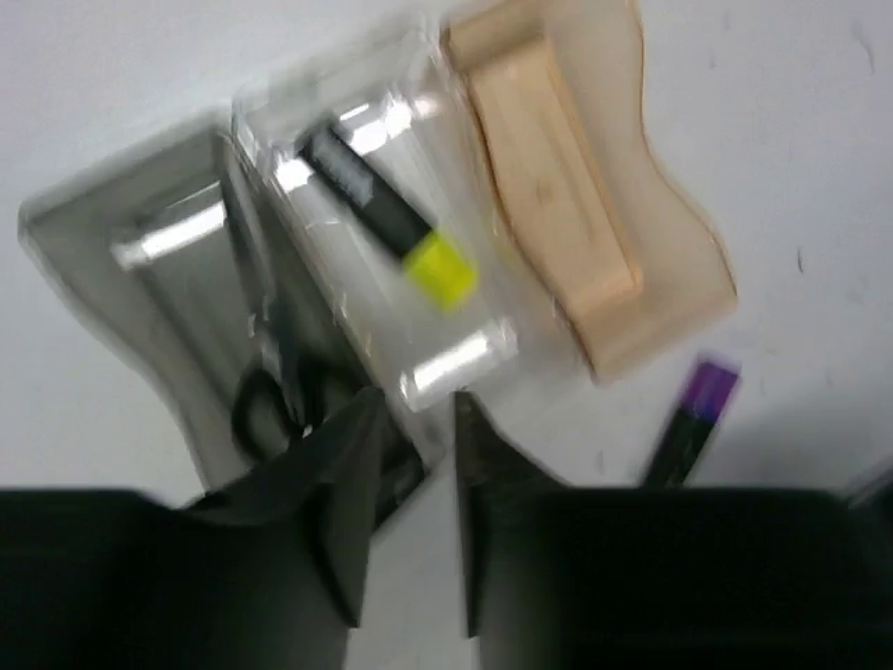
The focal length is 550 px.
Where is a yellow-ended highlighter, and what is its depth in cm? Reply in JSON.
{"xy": [429, 258], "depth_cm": 26.2}
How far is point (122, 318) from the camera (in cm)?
25.3
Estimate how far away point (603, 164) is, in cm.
28.8
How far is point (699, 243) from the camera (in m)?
0.309
